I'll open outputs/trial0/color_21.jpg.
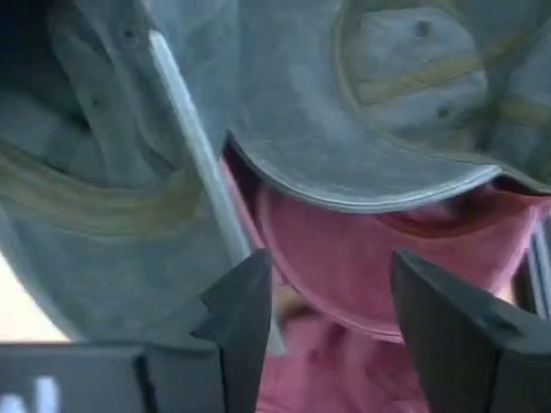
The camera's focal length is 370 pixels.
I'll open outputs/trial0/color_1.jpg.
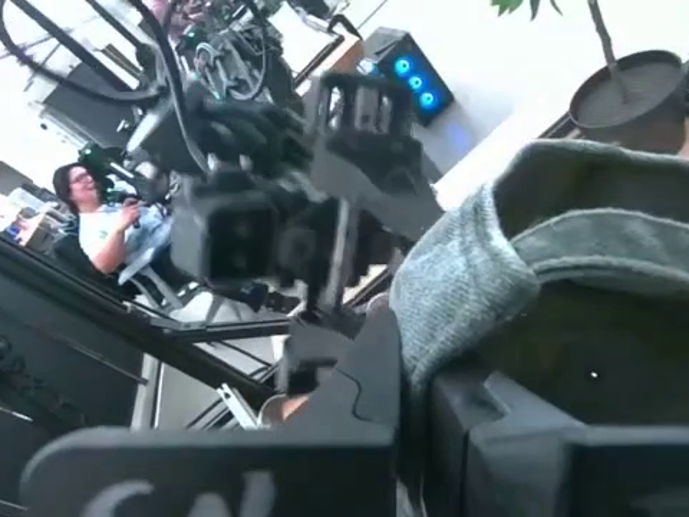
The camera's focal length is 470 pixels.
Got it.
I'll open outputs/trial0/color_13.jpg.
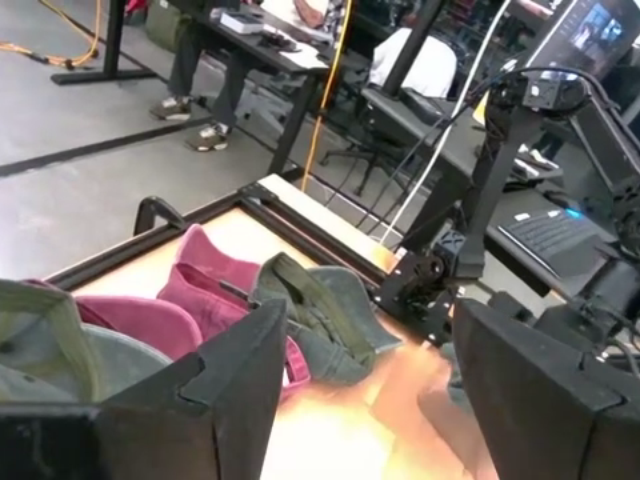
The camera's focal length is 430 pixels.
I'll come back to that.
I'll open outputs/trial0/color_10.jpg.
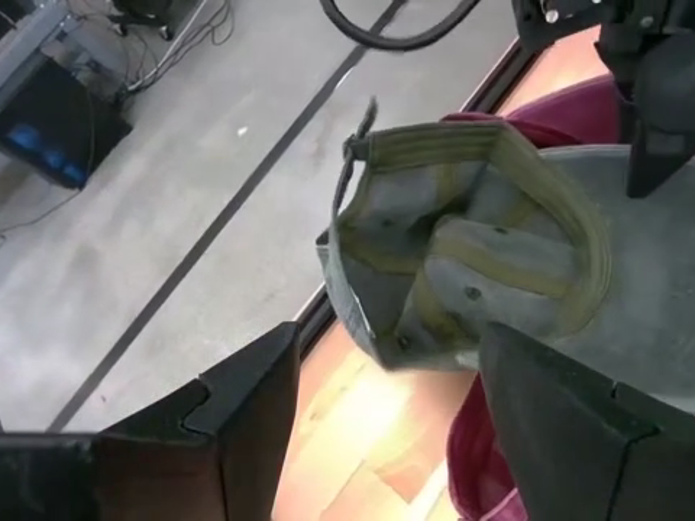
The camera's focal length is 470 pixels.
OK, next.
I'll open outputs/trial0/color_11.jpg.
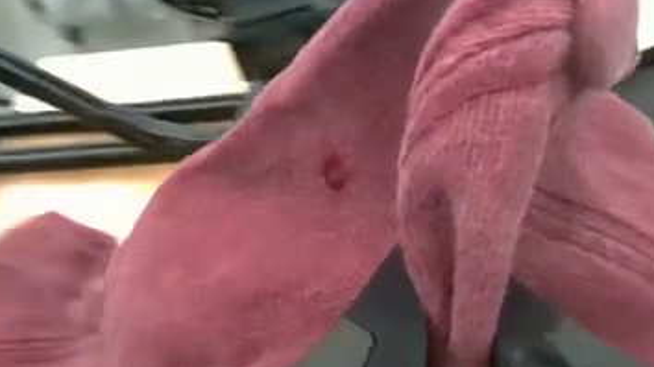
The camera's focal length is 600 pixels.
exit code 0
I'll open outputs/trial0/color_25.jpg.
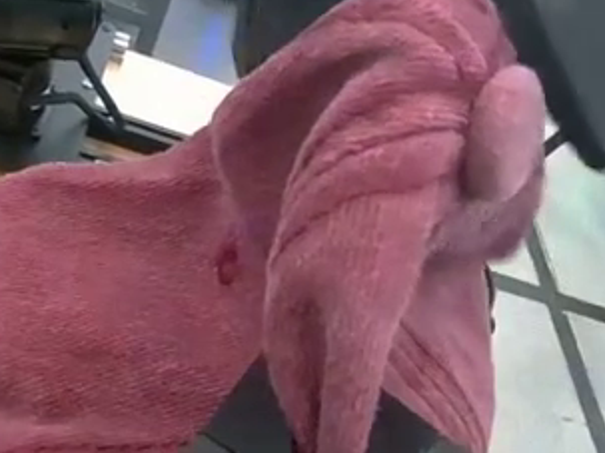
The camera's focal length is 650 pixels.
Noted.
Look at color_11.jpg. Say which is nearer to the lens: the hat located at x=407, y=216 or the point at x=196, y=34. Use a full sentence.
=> When the hat located at x=407, y=216 and the point at x=196, y=34 are compared by distance to the camera, the closer is the hat located at x=407, y=216.
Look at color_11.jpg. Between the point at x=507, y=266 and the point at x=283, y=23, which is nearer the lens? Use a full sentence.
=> Between the point at x=283, y=23 and the point at x=507, y=266, the lens is nearest to the point at x=507, y=266.
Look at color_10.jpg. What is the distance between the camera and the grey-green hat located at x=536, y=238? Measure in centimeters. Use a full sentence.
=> The depth of the grey-green hat located at x=536, y=238 is 32.9 cm.
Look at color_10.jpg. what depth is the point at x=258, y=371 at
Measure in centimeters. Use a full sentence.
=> The image puts the point at x=258, y=371 at a depth of 7.7 cm.
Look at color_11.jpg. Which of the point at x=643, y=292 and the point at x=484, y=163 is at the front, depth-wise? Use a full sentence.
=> For the point at x=643, y=292 versus the point at x=484, y=163, closer to the camera is the point at x=484, y=163.
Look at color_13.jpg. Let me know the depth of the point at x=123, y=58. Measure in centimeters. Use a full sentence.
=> As far as I can tell, the point at x=123, y=58 is 303.8 cm from the camera.
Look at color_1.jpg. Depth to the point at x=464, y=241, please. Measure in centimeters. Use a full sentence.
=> The distance between the lens and the point at x=464, y=241 is 8.8 cm.
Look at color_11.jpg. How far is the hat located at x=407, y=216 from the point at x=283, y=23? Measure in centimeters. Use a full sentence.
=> The Euclidean distance from the hat located at x=407, y=216 to the point at x=283, y=23 measures 40.3 cm.
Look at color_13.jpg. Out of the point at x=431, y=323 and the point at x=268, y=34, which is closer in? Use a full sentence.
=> Of the point at x=431, y=323 and the point at x=268, y=34, the shallower in depth is the point at x=431, y=323.
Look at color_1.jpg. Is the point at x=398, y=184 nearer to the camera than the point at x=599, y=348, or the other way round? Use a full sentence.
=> Measured from the camera, the closer of the point at x=599, y=348 and the point at x=398, y=184 is the point at x=599, y=348.
